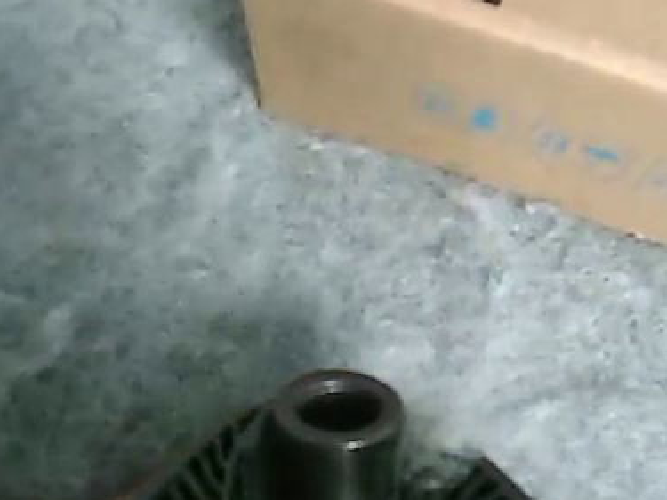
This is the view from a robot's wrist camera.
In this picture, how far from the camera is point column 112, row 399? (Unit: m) about 0.157 m
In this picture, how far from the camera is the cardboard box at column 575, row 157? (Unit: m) about 0.149 m
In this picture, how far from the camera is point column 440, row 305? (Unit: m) about 0.163 m
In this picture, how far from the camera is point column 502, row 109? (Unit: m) about 0.144 m
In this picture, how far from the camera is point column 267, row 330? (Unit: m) about 0.161 m
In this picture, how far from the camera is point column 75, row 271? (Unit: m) about 0.166 m
